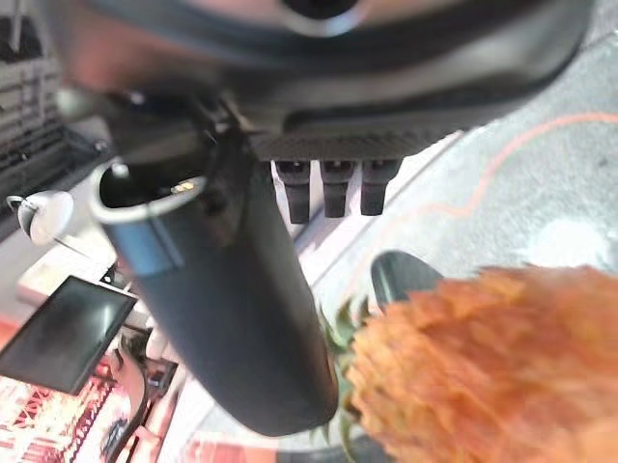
The estimated depth of the surface at column 176, row 345 from the camera is sixty-one millimetres.
The camera depth at the surface at column 351, row 166 is one hundred nine millimetres.
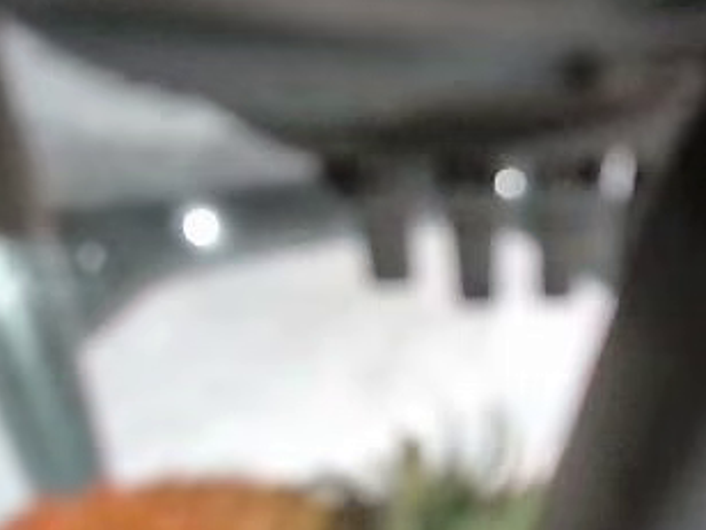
The estimated depth of the surface at column 159, row 67 from the camera is sixty-six millimetres.
The camera depth at the surface at column 425, row 90 is sixty-four millimetres.
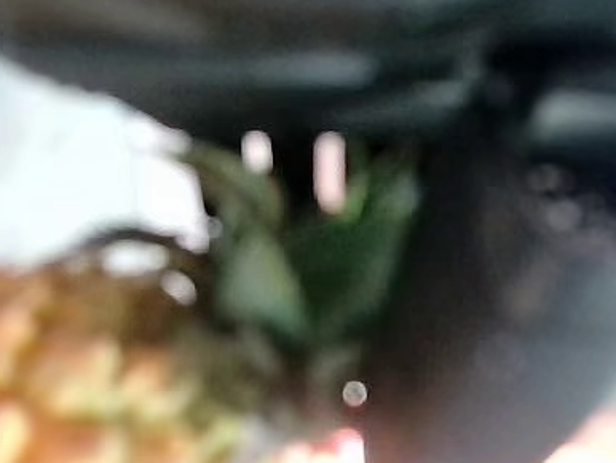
The estimated depth of the surface at column 409, row 430 from the camera is seventy-four millimetres.
The camera depth at the surface at column 351, row 409 is eighty-nine millimetres.
